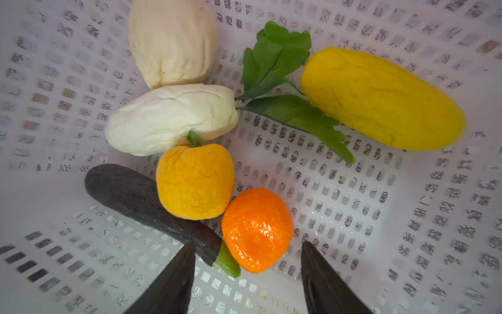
<question>For a viewer looking at a mirror reflection of this photo, which item sits on the right-hand side, the yellow toy fruit at (363,89) or the orange fruit at (257,223)?</question>
<answer>The orange fruit.</answer>
<question>If you stood behind the camera looking the way it points, which hand would be on the side of the yellow toy fruit at (363,89): left or right?</question>
<answer>Right.</answer>
